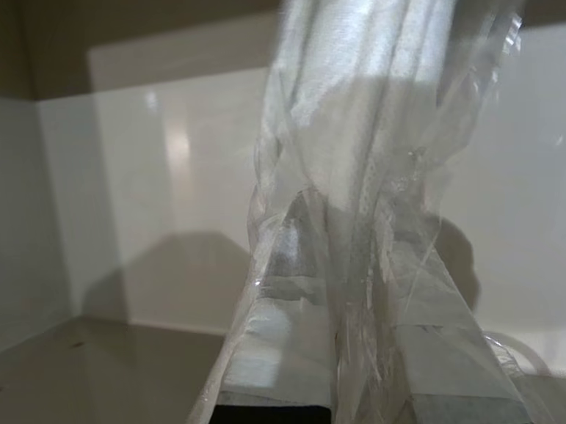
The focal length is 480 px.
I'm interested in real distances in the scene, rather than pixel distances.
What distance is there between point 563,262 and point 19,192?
15.08 inches

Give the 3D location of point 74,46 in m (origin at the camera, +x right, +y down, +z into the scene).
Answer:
(-0.162, -0.129, 0.381)

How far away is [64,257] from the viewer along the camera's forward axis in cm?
41.5

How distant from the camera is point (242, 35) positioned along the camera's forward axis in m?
0.320

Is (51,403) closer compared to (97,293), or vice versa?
(51,403)

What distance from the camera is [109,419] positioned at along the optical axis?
10.98 inches

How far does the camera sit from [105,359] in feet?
1.137

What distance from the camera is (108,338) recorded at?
37.7cm

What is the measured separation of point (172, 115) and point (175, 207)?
0.069 m

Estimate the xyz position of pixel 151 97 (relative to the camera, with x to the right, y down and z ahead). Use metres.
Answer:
(-0.098, -0.086, 0.363)

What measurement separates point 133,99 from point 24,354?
209mm

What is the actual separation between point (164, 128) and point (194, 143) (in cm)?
2.9

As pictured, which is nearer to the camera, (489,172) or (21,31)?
(489,172)

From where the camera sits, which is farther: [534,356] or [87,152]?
[87,152]

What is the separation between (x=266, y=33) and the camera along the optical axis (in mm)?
311

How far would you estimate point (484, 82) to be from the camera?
0.841 ft

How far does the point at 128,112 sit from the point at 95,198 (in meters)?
0.081

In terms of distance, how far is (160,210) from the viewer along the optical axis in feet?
1.240

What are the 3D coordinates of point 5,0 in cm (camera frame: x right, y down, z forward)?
(-20.8, -15.9, 36.9)

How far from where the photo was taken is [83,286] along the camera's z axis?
0.422 meters
